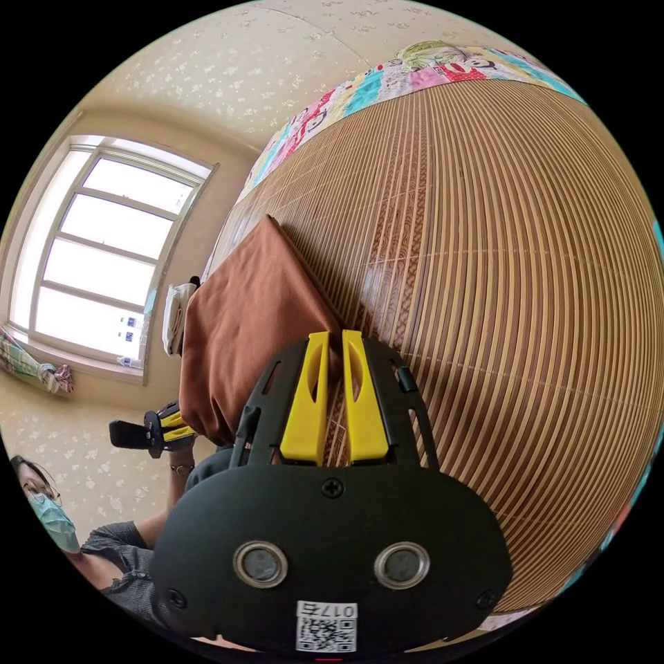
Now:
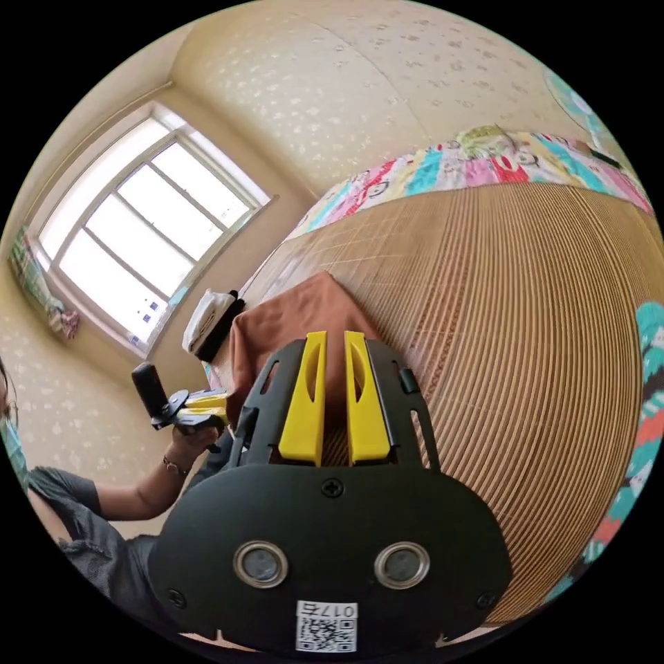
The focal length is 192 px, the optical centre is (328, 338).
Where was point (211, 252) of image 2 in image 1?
[167, 245]
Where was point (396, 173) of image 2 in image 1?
[335, 100]
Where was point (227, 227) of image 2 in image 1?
[176, 215]
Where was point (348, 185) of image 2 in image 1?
[288, 128]
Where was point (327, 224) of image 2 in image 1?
[269, 173]
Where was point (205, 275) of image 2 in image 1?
[167, 271]
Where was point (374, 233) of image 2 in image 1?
[312, 164]
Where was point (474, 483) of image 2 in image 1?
[469, 476]
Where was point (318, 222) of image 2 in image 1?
[261, 175]
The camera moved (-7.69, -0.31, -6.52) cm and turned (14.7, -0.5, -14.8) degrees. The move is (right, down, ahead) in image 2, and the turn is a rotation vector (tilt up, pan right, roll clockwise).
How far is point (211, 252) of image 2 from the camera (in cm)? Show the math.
Same point in image 1: (167, 245)
Lens distortion: too large to triangulate
Depth: about 141.2 cm
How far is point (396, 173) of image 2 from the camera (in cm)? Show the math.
Same point in image 1: (335, 100)
Lens distortion: too large to triangulate
Depth: about 76.5 cm
